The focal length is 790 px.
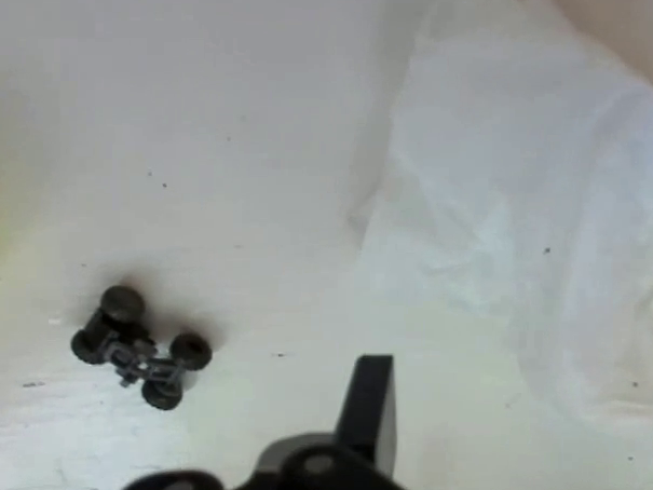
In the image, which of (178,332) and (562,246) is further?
(178,332)

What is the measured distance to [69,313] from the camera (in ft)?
0.926

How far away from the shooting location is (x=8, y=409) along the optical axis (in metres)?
0.299

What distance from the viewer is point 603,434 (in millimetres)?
260

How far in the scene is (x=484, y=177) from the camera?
0.786 feet

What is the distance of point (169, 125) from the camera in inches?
10.00

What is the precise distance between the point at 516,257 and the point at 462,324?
0.029m

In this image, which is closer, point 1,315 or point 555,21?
point 555,21

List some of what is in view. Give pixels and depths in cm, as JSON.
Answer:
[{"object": "small black wheeled toy", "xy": [138, 346], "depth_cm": 26.5}, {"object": "desk", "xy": [219, 77], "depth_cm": 24.6}]

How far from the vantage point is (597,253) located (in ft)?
0.786

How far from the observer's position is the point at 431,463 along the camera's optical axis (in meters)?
0.276

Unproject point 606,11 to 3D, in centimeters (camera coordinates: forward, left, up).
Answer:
(21.8, -7.9, 6.7)

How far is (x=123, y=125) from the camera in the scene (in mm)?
257

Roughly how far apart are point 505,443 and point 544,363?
34mm

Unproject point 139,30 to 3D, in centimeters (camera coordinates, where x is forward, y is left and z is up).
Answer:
(24.7, 5.3, 6.2)

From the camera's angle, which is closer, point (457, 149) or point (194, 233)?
point (457, 149)

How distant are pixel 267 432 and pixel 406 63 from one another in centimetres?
13.7

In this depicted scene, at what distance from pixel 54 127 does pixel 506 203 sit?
5.52 inches
